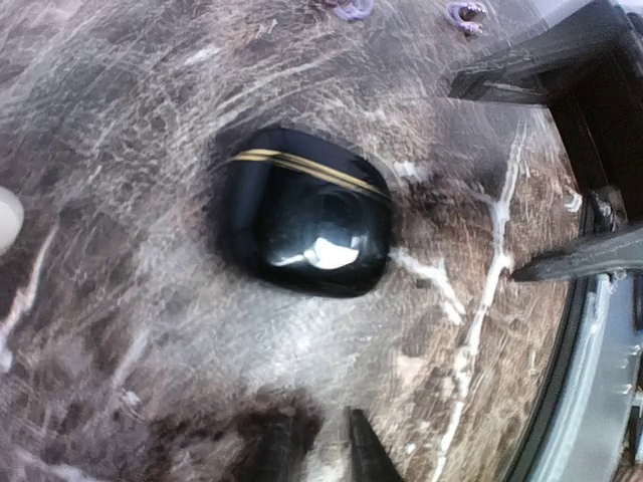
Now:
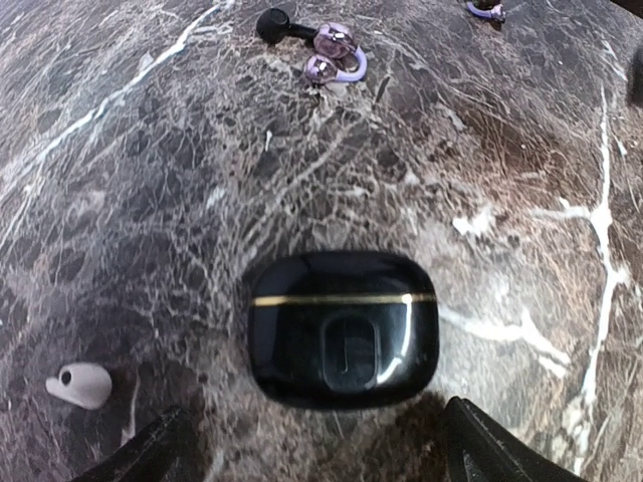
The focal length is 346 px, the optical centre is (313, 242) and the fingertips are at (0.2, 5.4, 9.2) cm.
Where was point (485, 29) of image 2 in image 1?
[459, 36]
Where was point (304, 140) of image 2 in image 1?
[304, 41]
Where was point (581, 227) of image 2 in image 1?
[489, 212]
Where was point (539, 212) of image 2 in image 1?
[463, 186]
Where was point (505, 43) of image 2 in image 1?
[470, 54]
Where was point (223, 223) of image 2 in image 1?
[210, 77]
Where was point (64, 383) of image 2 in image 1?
out of view
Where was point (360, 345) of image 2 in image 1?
[344, 225]
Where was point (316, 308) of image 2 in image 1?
[314, 177]
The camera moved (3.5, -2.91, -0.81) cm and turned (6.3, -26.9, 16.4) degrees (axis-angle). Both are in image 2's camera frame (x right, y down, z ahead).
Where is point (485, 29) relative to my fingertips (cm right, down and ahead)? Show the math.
Match in image 1: (459, 36)
Lens distortion: too large to triangulate
Depth by eye ≈ 15.0 cm
Right of the camera ≈ 9.6 cm
Down from the camera ≈ -11.9 cm
Offset = (right, down, depth) - fingertips = (9.6, -11.9, 15.0) - (0.2, 5.4, 9.2) = (9.4, -17.3, 5.8) cm
Is that point where the fingertips would close? no
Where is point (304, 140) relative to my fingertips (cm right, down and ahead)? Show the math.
Match in image 1: (304, 41)
Lens distortion: too large to triangulate
Depth by eye ≈ 12.5 cm
Right of the camera = (x - centre x) · depth / focal length = (304 - 313) · 12.5 / 346 = -0.3 cm
Down from the camera = (y - centre y) · depth / focal length = (140 - 242) · 12.5 / 346 = -3.7 cm
Offset = (right, down, depth) - fingertips = (-0.3, -3.7, 12.5) - (0.2, 5.4, 9.2) = (-0.5, -9.1, 3.3) cm
Is that point where the fingertips would close? no
